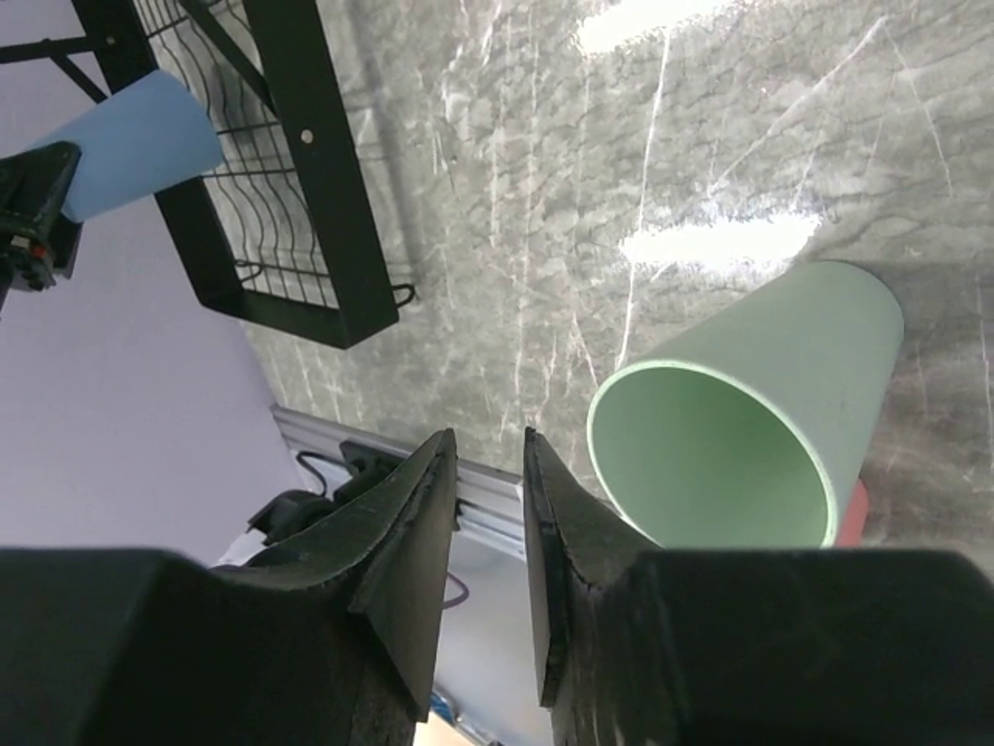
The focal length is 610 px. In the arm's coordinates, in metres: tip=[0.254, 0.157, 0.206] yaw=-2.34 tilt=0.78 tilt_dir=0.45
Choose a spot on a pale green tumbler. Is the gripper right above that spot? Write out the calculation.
Pale green tumbler: pixel (730, 439)
Where the gripper would land: (806, 218)
Gap right in the picture ~ 0.017 m, after correcting for the viewing angle (in raw pixels, the point is left of the landing spot)
Gap up in the picture ~ -0.071 m
Picture right, in the arm's axes = (cos(yaw), sin(yaw)) = (cos(-2.34), sin(-2.34)) = (-0.696, -0.718)
Picture up, in the arm's axes = (-sin(yaw), cos(yaw)) = (0.718, -0.696)
Move = gap right * picture right + gap up * picture up = 0.017 * (-0.696, -0.718) + (-0.071) * (0.718, -0.696) = (-0.063, 0.037) m
Goal = tip + move = (0.254, 0.157) + (-0.063, 0.037) = (0.191, 0.194) m
Length of the move = sqrt((-0.063)**2 + 0.037**2) = 0.073 m
Lined up (within 0.02 m)? 0.073 >= 0.02, so no
